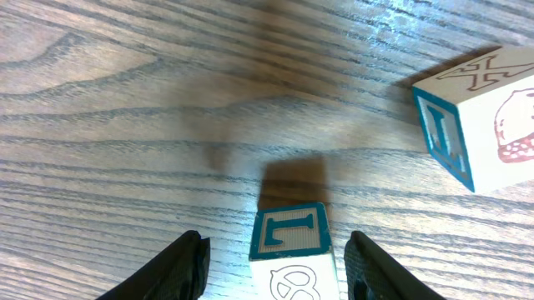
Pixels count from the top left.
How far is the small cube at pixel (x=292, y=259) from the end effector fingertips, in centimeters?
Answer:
1.2 centimeters
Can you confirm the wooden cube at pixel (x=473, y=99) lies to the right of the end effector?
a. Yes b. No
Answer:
a
